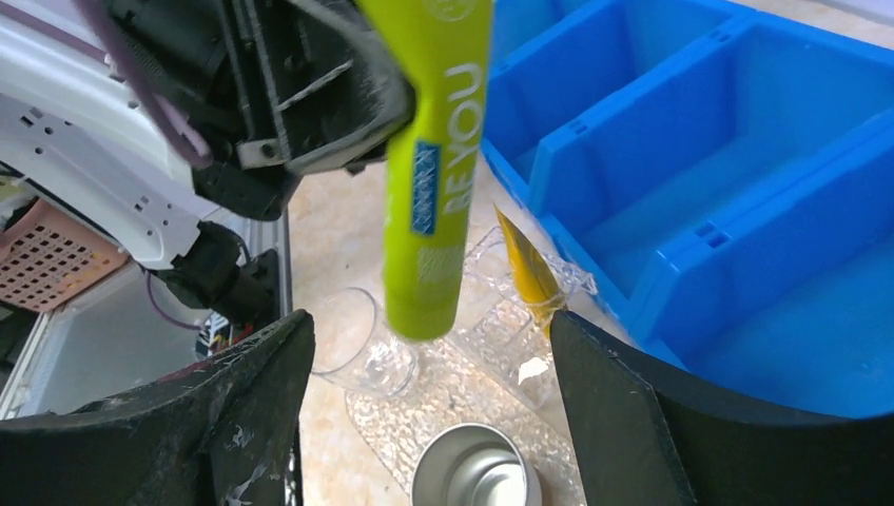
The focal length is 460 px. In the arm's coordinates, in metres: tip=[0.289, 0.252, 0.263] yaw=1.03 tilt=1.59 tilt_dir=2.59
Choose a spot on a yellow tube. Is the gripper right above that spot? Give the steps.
Yellow tube: at (432, 31)
Going straight down, the gripper lands at: (579, 497)
Gap right in the picture ≈ 0.034 m (as if seen from straight overhead; perspective puts the point's pixel left of the landing spot)
Gap up in the picture ≈ 0.018 m
Picture right, in the arm's axes = (cos(yaw), sin(yaw)) = (cos(1.03), sin(1.03)) = (0.515, 0.857)
Picture up, in the arm's axes = (-sin(yaw), cos(yaw)) = (-0.857, 0.515)
Move = gap right · picture right + gap up · picture up = 0.034 · (0.515, 0.857) + 0.018 · (-0.857, 0.515) = (0.002, 0.038) m
Target = tip + move = (0.289, 0.252) + (0.002, 0.038) = (0.291, 0.290) m
Length of the move = √(0.002² + 0.038²) = 0.038 m
Lined up (within 0.02 m)? 0.038 ≥ 0.02, so no
